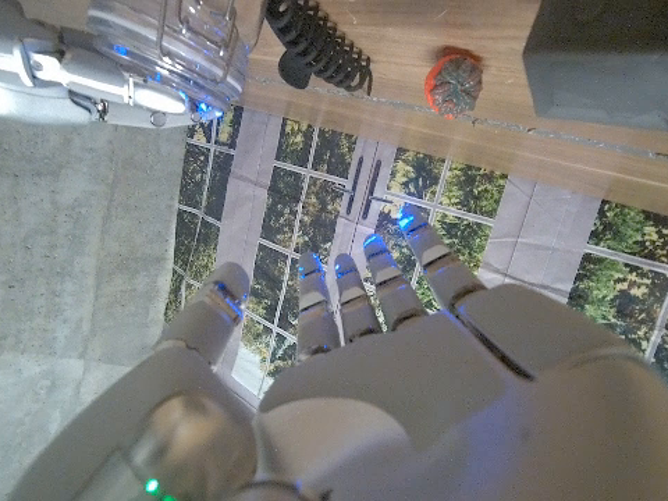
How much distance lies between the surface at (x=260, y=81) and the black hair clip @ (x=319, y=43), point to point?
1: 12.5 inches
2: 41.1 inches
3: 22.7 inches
1
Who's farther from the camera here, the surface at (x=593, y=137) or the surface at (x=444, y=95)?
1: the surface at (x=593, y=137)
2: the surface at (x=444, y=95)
1
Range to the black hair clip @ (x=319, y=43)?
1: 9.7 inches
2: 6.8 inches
1
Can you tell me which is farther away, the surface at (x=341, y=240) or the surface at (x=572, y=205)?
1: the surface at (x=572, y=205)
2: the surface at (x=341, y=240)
2
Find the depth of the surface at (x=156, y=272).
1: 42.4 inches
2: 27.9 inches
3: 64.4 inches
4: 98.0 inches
1
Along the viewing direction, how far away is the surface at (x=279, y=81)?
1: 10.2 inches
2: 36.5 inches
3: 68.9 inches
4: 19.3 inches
4
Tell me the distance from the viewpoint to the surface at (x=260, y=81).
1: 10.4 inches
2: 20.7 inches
2
